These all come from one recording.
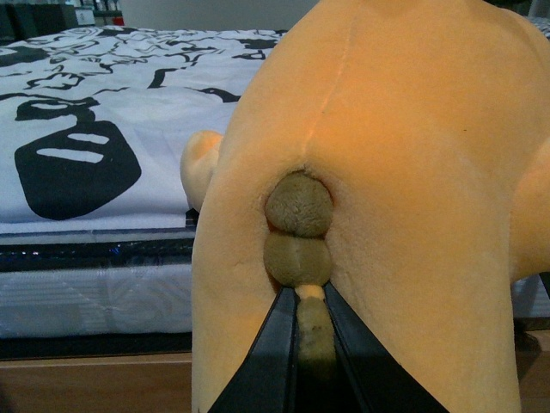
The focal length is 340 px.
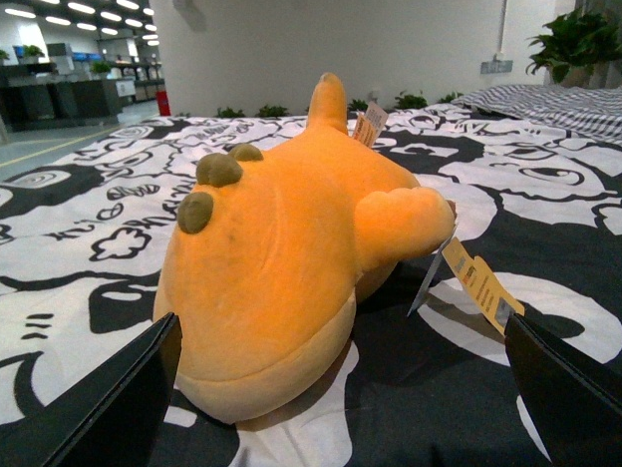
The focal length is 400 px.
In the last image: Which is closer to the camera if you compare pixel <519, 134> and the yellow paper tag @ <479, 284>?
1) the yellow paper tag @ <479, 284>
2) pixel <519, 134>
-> 1
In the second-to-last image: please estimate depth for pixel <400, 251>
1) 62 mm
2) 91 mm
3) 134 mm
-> 2
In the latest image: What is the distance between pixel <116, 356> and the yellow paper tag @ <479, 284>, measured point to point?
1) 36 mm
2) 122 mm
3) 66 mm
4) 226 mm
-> 4
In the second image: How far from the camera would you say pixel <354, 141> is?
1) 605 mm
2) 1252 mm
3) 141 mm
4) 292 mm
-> 4
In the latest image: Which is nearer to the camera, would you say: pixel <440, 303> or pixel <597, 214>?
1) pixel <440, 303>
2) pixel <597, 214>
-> 1
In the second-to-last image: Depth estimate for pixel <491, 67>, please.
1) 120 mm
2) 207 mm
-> 1
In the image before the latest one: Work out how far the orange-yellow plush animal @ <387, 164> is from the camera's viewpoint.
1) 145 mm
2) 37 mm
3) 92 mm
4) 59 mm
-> 3
